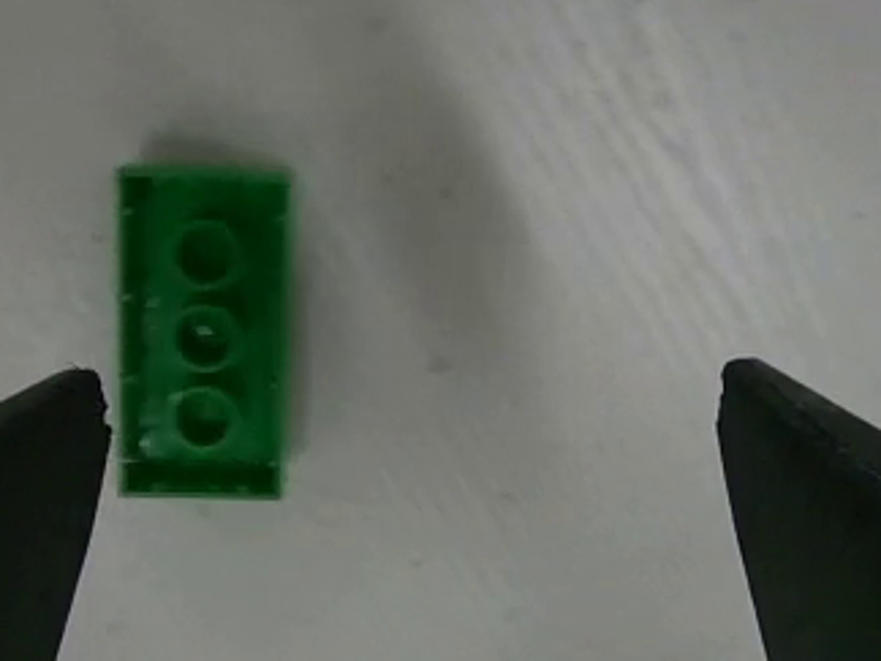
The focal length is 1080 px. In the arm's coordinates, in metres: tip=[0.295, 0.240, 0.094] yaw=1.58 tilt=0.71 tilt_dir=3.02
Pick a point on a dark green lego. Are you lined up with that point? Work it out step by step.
Dark green lego: pixel (205, 254)
Where the gripper would land if lowered straight down: (385, 290)
Gap right in the image ≈ -0.034 m
Gap up in the image ≈ 0.010 m
Image right, in the arm's axes = (cos(yaw), sin(yaw)) = (cos(1.58), sin(1.58)) = (-0.009, 1.000)
Image up, in the arm's axes = (-sin(yaw), cos(yaw)) = (-1.000, -0.009)
Move = gap right * image right + gap up * image up = -0.034 * (-0.009, 1.000) + 0.010 * (-1.000, -0.009) = (-0.010, -0.034) m
Target = tip + move = (0.295, 0.240) + (-0.010, -0.034) = (0.285, 0.206) m
Distance to move = sqrt((-0.010)^2 + (-0.034)^2) = 0.035 m
Lined up (within 0.02 m)? 0.035 >= 0.02, so no
